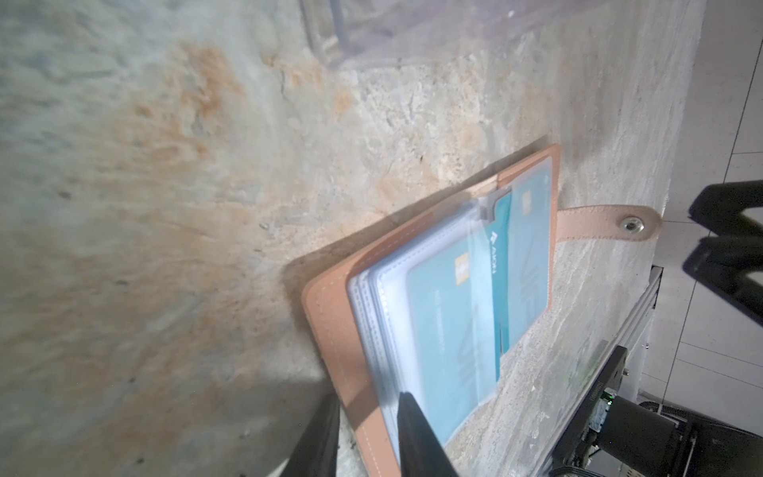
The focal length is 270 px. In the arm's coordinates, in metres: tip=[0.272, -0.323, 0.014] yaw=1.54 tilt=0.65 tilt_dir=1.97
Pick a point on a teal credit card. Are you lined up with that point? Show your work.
Teal credit card: at (449, 282)
Where the gripper would land, going straight down: (358, 396)
Error right in the image ≈ 0.041 m
Error up in the image ≈ 0.034 m
Image right, in the arm's axes = (cos(yaw), sin(yaw)) = (cos(1.54), sin(1.54)) = (0.031, 1.000)
Image up, in the arm's axes = (-sin(yaw), cos(yaw)) = (-1.000, 0.031)
Move = error right · image right + error up · image up = 0.041 · (0.031, 1.000) + 0.034 · (-1.000, 0.031) = (-0.033, 0.042) m
New position = tip + move = (0.272, -0.323) + (-0.033, 0.042) = (0.239, -0.281) m
Length of the move = √((-0.033)² + 0.042²) = 0.053 m
Lined up (within 0.02 m)? 0.053 ≥ 0.02, so no
